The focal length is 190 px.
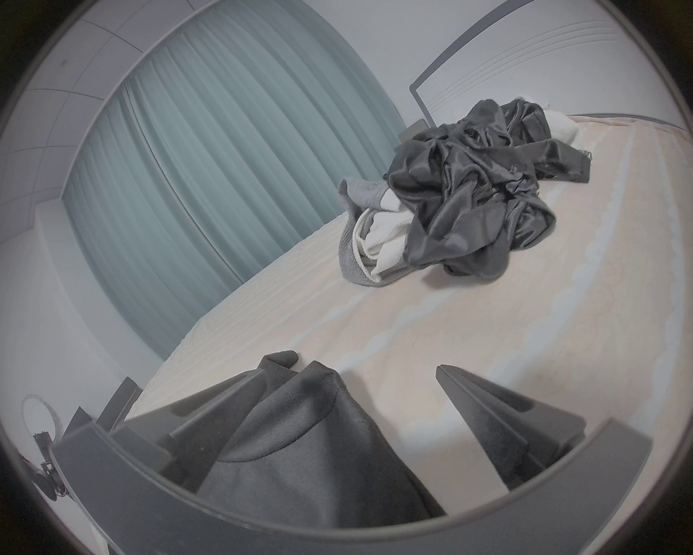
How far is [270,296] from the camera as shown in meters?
0.432

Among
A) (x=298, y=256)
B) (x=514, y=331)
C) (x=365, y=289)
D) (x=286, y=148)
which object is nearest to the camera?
(x=514, y=331)

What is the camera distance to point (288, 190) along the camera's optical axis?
1.197 meters

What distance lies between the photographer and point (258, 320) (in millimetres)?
344

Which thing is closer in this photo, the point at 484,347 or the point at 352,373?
the point at 484,347

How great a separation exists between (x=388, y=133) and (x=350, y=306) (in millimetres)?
1533

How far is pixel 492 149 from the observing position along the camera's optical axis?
5.60 inches

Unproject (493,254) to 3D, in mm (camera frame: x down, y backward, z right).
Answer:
(-18, -117, 110)

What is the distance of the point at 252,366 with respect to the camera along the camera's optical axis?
214 mm

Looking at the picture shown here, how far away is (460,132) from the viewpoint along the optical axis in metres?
0.164

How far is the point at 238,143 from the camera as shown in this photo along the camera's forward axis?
3.313ft

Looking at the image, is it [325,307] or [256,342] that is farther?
[256,342]

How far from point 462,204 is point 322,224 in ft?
4.140

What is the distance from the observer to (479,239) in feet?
0.360

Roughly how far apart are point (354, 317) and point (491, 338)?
0.122 metres

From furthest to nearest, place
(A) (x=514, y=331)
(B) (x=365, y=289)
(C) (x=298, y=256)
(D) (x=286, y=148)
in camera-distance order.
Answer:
(D) (x=286, y=148), (C) (x=298, y=256), (B) (x=365, y=289), (A) (x=514, y=331)

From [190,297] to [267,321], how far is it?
160.7 cm

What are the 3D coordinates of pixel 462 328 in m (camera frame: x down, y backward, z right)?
(0.033, -0.106, 0.075)

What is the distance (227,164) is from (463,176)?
1.498 m

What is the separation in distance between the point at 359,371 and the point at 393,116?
1.685 metres

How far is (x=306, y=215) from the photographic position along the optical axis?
1277mm

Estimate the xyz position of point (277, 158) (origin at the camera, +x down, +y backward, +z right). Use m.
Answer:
(-0.822, -1.104, -0.473)

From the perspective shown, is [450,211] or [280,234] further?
[280,234]
